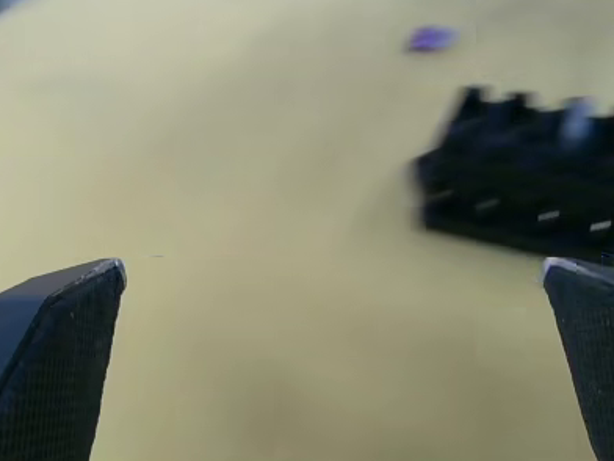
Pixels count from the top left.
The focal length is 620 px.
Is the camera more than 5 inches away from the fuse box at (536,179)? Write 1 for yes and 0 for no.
1
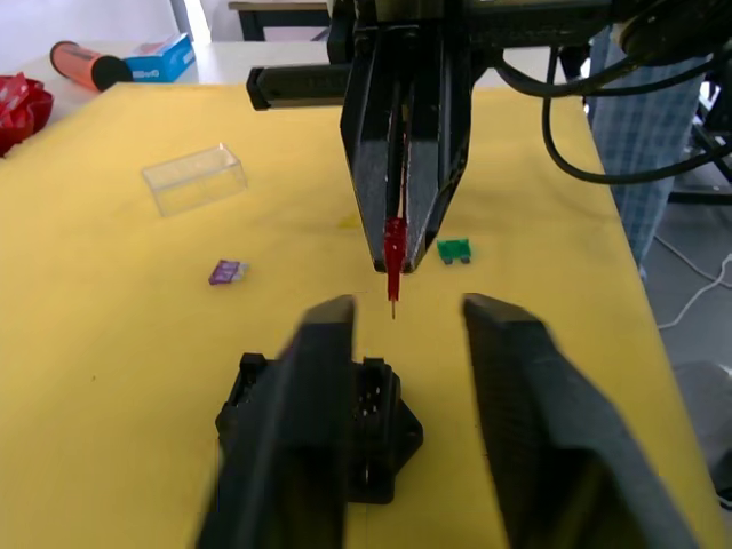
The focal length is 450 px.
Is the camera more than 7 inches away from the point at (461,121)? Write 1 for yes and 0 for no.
0
